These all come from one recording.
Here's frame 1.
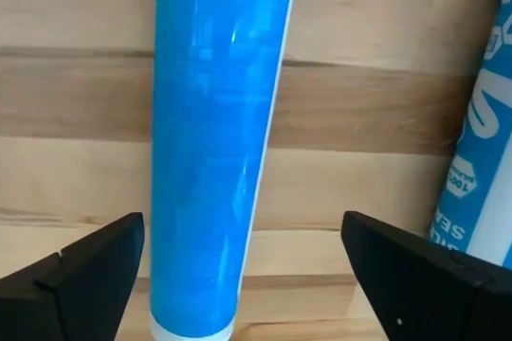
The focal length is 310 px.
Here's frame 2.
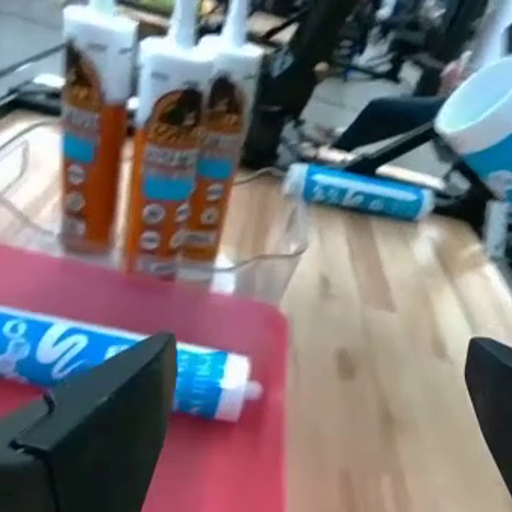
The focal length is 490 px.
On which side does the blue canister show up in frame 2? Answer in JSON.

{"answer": "right"}

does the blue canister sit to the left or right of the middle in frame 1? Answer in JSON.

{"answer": "right"}

